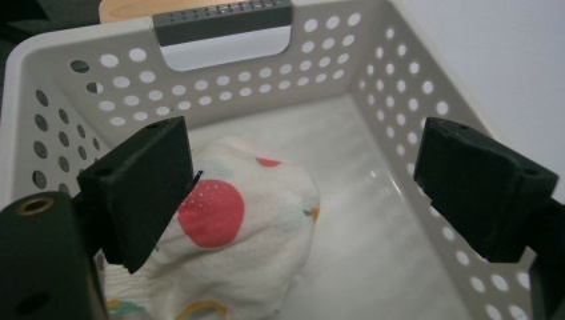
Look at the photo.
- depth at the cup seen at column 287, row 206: Not found
